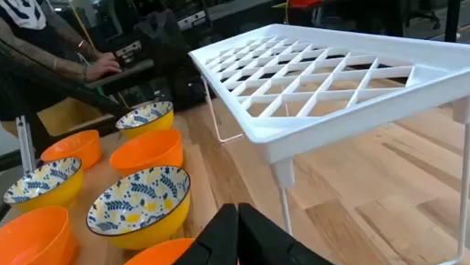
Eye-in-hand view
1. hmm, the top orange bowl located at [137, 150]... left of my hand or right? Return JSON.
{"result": "left"}
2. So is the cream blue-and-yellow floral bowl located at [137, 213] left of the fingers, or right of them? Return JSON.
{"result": "left"}
